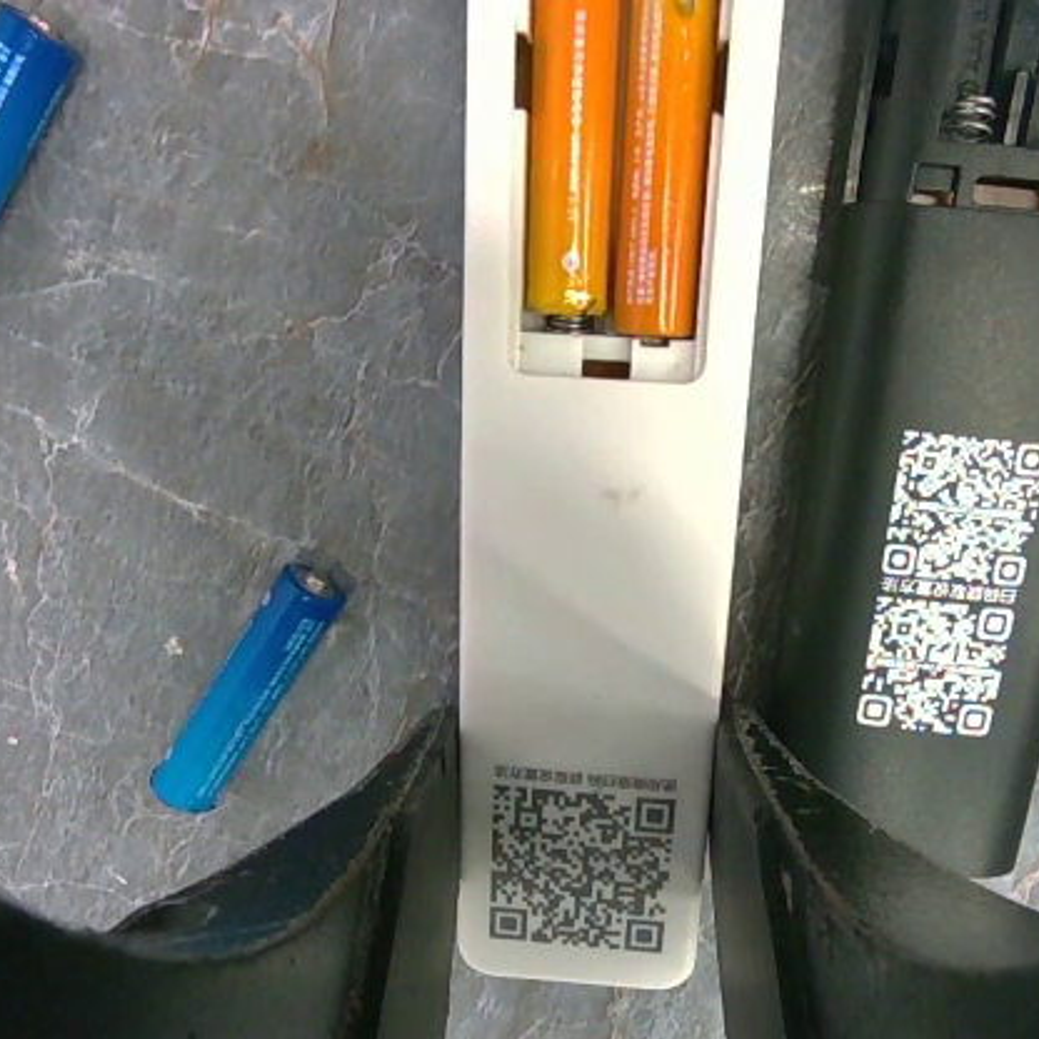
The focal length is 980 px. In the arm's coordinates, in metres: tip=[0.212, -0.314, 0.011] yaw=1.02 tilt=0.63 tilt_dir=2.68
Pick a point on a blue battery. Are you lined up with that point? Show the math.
Blue battery: at (6, 98)
Going straight down, the gripper lands at: (586, 729)
Error right in the image: about -0.073 m
Error up in the image: about 0.088 m
Image right, in the arm's axes = (cos(yaw), sin(yaw)) = (cos(1.02), sin(1.02)) = (0.523, 0.852)
Image up, in the arm's axes = (-sin(yaw), cos(yaw)) = (-0.852, 0.523)
Move = error right * image right + error up * image up = -0.073 * (0.523, 0.852) + 0.088 * (-0.852, 0.523) = (-0.113, -0.016) m
New position = tip + move = (0.212, -0.314) + (-0.113, -0.016) = (0.099, -0.330) m
Length of the move = sqrt((-0.113)^2 + (-0.016)^2) = 0.114 m
Lined up (within 0.02 m)? 0.114 >= 0.02, so no
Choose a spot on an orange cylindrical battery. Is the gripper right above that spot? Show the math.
Orange cylindrical battery: at (655, 156)
Going straight down, the gripper lands at: (586, 729)
Error right in the image: about 0.011 m
Error up in the image: about 0.078 m
Image right, in the arm's axes = (cos(yaw), sin(yaw)) = (cos(1.02), sin(1.02)) = (0.523, 0.852)
Image up, in the arm's axes = (-sin(yaw), cos(yaw)) = (-0.852, 0.523)
Move = error right * image right + error up * image up = 0.011 * (0.523, 0.852) + 0.078 * (-0.852, 0.523) = (-0.061, 0.050) m
New position = tip + move = (0.212, -0.314) + (-0.061, 0.050) = (0.151, -0.264) m
Length of the move = sqrt((-0.061)^2 + 0.050^2) = 0.079 m
Lined up (within 0.02 m)? 0.079 >= 0.02, so no
